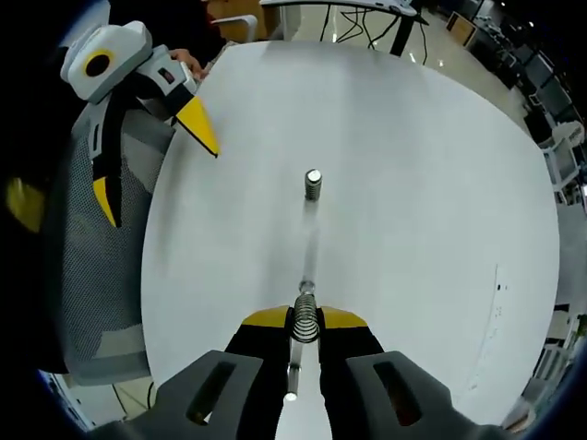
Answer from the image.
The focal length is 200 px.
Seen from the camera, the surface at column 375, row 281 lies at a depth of 202 millimeters.
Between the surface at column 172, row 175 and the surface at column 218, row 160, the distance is 79 millimeters.
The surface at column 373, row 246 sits 210 millimeters from the camera.
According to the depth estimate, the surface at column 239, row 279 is 211 millimeters from the camera.
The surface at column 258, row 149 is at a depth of 242 millimeters.
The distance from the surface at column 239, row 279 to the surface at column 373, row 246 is 159 millimeters.
